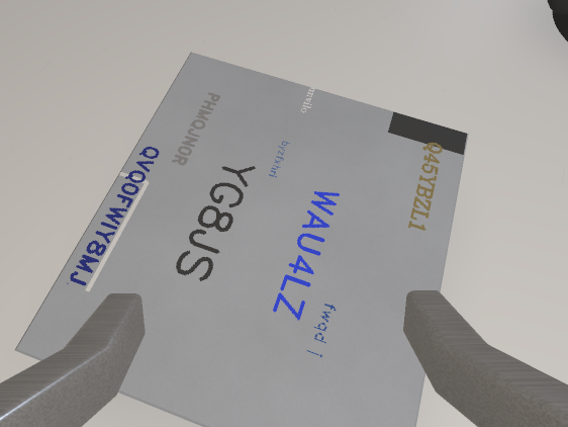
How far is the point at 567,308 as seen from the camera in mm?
227

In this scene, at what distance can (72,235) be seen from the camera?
0.227 m

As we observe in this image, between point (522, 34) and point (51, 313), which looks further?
point (522, 34)

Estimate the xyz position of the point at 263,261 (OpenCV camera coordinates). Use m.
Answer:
(-0.008, 0.019, 0.172)

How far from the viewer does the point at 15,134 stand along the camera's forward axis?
251 millimetres

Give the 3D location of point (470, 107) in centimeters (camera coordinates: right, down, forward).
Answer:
(11.9, -6.8, 27.9)

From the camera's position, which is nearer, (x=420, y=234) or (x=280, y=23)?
(x=420, y=234)

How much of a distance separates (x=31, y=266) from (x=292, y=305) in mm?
143

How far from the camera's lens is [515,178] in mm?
259

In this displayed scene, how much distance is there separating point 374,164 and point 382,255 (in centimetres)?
4.3

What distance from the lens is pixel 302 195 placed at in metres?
0.185

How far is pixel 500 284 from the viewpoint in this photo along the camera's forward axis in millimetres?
230

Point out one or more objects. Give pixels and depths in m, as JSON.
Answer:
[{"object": "box", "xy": [269, 258], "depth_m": 0.172}]

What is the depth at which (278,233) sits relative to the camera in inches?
6.97

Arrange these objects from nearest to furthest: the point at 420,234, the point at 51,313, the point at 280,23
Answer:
the point at 51,313 < the point at 420,234 < the point at 280,23

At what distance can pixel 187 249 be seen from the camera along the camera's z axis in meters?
0.172

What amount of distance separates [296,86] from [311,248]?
83 millimetres

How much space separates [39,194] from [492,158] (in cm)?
26.3
